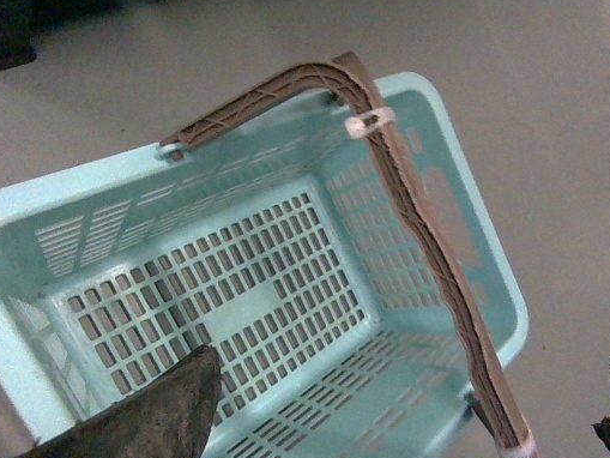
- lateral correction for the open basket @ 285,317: left
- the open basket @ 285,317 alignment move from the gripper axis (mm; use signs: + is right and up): -98, -242
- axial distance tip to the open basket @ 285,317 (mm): 343
